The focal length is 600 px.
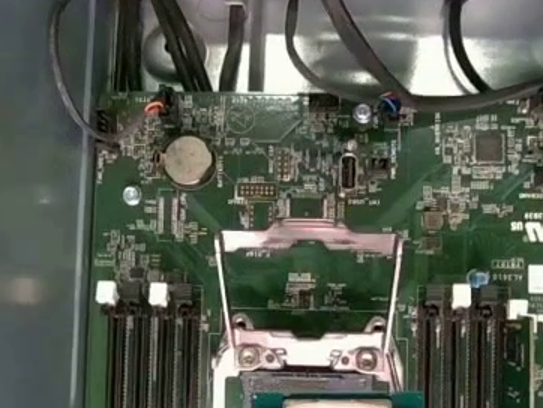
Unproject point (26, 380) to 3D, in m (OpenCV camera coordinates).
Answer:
(-0.082, 0.059, 0.199)

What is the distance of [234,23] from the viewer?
27.2cm

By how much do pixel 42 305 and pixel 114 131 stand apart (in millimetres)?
79

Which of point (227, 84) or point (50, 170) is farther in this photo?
point (227, 84)

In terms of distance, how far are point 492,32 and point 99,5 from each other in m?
0.17

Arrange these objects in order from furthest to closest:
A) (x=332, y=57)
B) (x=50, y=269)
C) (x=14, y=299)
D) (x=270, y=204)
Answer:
(x=332, y=57) > (x=270, y=204) > (x=50, y=269) > (x=14, y=299)

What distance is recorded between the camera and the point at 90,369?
0.790 ft

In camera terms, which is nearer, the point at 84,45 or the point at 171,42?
the point at 84,45

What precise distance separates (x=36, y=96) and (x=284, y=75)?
10.5 centimetres

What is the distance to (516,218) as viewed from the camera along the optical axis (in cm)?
23.5

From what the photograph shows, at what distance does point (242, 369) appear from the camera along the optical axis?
0.759ft

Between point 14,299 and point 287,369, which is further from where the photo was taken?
point 287,369

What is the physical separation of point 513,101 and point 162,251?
15.7cm

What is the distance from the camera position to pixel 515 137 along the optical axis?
0.24m

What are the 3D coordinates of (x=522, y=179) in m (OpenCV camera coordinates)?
(0.102, -0.010, 0.237)

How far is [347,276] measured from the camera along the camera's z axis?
23.8 centimetres

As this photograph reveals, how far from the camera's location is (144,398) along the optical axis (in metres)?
0.23

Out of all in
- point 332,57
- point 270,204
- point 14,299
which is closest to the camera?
point 14,299

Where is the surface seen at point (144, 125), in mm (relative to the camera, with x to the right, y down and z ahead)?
(-53, -33, 254)

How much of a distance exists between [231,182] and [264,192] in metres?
0.01

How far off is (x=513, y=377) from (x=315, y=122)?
0.414 feet

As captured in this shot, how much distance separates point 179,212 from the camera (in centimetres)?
24.7

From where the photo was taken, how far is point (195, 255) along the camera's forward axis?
0.24 metres
